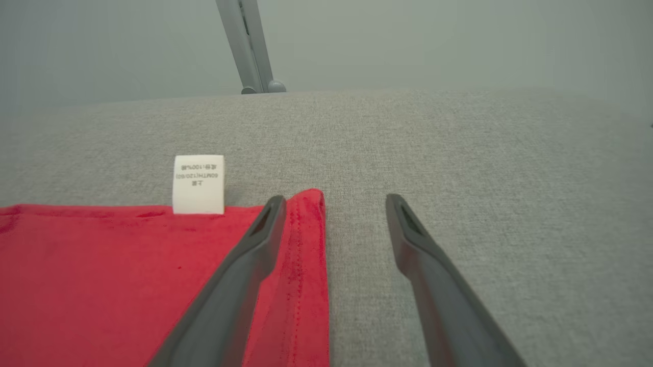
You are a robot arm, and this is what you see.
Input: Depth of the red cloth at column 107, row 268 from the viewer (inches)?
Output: 4.8 inches.
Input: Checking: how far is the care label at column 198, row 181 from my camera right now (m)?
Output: 0.136 metres.
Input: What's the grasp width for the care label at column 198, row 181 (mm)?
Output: 26 millimetres.
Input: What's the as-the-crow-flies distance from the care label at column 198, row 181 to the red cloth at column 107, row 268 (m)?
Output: 0.060 metres.
